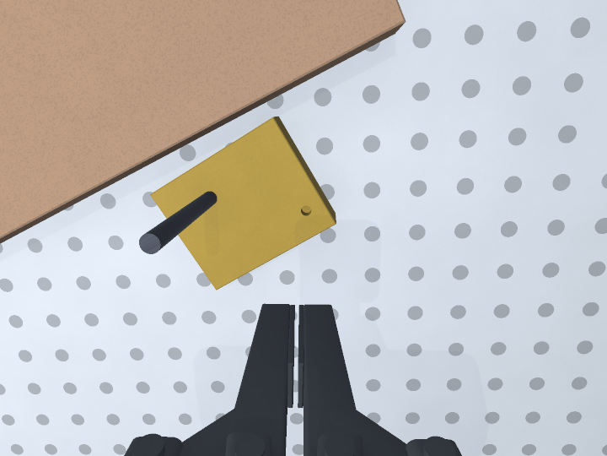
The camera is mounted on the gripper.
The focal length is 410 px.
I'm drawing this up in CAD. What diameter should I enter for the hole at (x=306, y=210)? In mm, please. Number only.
5
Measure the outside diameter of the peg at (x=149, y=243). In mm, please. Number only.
7
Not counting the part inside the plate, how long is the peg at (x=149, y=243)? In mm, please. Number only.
69
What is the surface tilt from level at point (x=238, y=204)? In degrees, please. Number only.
0
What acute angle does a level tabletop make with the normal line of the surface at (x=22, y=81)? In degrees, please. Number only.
90
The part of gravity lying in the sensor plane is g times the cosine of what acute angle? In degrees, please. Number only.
74
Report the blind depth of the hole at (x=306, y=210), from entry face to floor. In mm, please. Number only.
6
